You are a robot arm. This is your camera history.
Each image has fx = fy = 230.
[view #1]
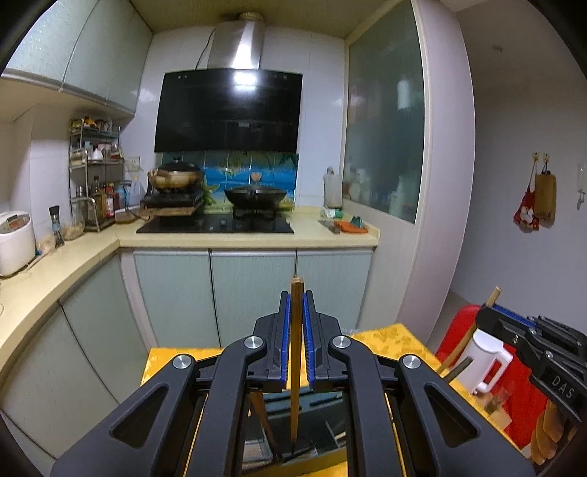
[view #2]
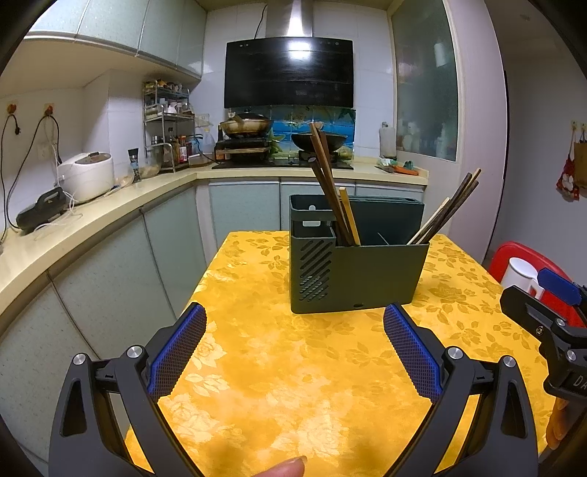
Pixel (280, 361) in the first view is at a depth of 0.07 meters.
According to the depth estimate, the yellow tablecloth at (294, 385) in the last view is 0.22 meters from the camera.
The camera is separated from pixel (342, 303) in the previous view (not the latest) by 1.11 meters.
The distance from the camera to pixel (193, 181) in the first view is 1.01 meters.
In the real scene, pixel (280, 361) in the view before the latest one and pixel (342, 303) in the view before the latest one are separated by 1.10 meters, point to point.
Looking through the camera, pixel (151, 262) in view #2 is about 0.73 meters away.
